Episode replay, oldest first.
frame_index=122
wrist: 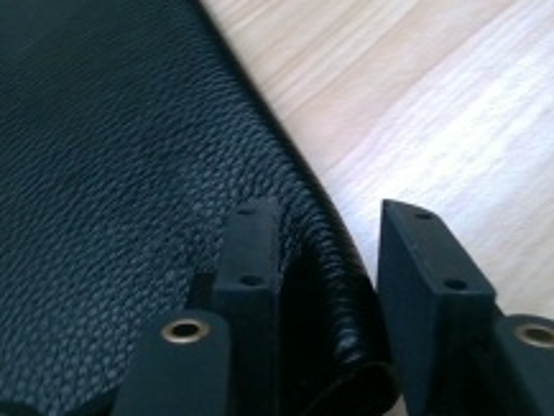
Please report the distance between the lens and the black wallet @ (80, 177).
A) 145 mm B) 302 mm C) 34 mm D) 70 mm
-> A) 145 mm
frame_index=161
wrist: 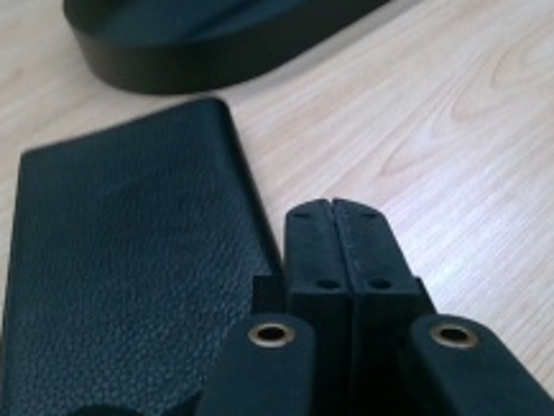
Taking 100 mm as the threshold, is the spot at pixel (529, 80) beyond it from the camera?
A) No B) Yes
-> B) Yes
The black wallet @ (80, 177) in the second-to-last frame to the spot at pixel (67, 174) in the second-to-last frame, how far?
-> 5 mm
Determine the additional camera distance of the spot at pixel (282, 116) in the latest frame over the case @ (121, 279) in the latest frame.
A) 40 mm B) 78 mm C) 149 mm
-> B) 78 mm
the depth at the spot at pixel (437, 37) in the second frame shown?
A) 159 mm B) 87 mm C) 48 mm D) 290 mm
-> D) 290 mm
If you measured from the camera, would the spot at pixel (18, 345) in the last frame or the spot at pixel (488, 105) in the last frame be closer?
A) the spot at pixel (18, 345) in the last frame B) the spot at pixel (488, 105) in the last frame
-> A) the spot at pixel (18, 345) in the last frame
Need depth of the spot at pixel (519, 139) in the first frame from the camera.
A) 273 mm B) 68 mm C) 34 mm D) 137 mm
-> D) 137 mm
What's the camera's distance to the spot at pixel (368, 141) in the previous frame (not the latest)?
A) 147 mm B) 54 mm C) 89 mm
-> A) 147 mm
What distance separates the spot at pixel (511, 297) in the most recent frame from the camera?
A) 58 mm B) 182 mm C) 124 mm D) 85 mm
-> B) 182 mm
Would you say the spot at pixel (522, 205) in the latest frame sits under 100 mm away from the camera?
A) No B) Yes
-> A) No
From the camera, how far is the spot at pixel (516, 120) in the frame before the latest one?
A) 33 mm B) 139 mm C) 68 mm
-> B) 139 mm
